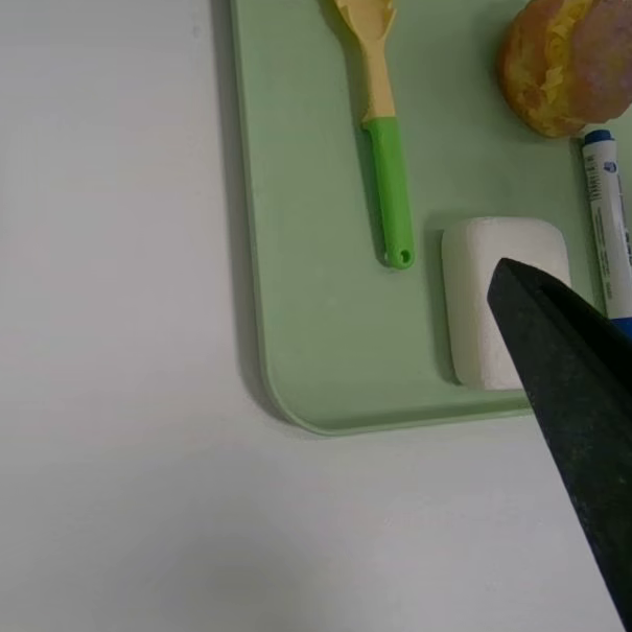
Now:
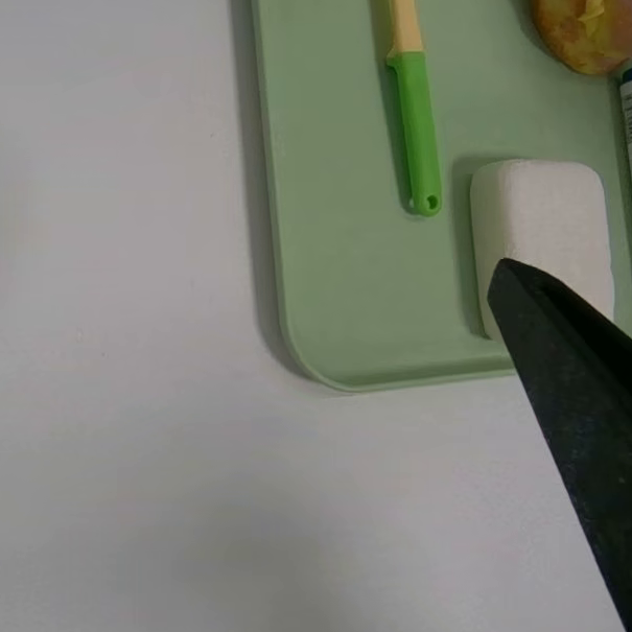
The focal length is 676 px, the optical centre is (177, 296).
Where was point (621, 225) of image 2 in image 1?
[585, 277]
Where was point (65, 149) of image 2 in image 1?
[61, 205]
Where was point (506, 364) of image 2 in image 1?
[476, 408]
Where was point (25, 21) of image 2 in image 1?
[27, 87]
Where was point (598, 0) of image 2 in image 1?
[557, 71]
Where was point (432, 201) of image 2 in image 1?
[406, 255]
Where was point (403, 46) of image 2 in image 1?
[377, 111]
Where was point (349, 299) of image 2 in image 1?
[326, 346]
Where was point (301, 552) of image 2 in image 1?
[280, 588]
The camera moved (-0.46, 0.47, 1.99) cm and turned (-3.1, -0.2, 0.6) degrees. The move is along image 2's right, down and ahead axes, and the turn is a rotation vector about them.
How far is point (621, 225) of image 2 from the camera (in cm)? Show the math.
Match in image 1: (585, 277)
Lens distortion: small
Without the rotation = (585, 277) rotated by (3.1, 0.2, -0.6) degrees = (589, 236)
Parallax in x = 589 - 621 = -32 px
Pixels from centre = 589 - 177 = 412 px
Depth = (focal length · move right - pixels from centre · move ahead) / parallax = (676 · (-0.46) - 412 · 1.99) / (-32) = (-310.96 - 819.88) / (-32) = -1130.84 / (-32) = 35.3 cm
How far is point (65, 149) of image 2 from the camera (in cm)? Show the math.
Match in image 1: (61, 205)
Lens distortion: small
Without the rotation = (61, 205) rotated by (3.1, 0.2, -0.6) degrees = (61, 169)
Parallax in y = 169 - 149 = 20 px
Pixels from centre = 169 - 296 = -127 px
Depth = (focal length · move down - pixels from centre · move ahead) / parallax = (676 · 0.47 - (-127) · 1.99) / 20 = (317.72 - (-252.73)) / 20 = 570.45 / 20 = 28.5 cm
